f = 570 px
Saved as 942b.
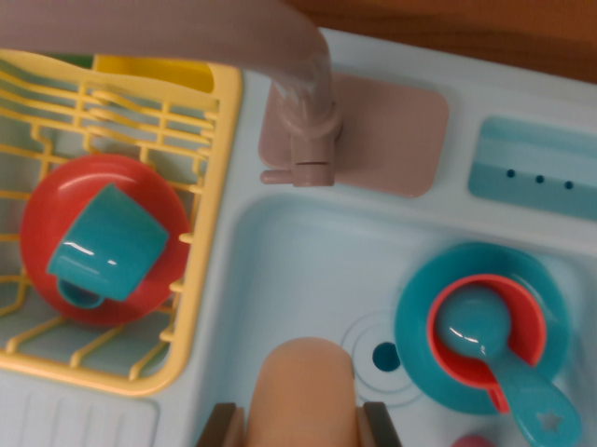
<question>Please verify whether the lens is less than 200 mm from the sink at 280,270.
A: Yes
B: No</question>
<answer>B</answer>
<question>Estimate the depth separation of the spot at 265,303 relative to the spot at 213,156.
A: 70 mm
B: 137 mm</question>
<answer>A</answer>
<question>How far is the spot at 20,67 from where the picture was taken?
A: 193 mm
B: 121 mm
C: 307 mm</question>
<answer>C</answer>
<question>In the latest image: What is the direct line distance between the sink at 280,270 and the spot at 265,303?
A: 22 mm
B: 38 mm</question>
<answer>A</answer>
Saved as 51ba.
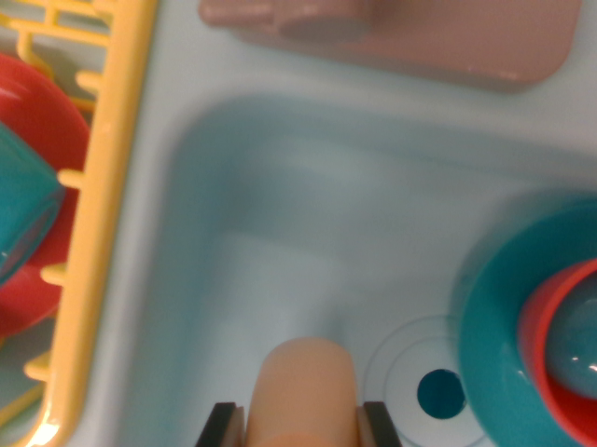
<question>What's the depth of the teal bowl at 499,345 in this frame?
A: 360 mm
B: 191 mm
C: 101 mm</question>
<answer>B</answer>
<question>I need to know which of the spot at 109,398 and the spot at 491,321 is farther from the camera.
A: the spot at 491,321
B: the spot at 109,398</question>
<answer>A</answer>
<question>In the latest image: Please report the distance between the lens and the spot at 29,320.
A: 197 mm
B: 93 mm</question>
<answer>A</answer>
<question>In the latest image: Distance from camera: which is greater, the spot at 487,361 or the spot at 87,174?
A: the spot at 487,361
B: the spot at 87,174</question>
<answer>A</answer>
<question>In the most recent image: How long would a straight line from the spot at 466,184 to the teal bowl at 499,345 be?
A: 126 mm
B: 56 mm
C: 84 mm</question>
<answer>B</answer>
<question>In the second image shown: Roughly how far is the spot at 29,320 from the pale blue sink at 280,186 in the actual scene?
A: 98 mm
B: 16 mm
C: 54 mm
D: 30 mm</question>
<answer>A</answer>
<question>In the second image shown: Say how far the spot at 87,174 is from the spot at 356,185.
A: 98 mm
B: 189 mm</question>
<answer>A</answer>
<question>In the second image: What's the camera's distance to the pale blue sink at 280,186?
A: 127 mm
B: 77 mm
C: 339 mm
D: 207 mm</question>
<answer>D</answer>
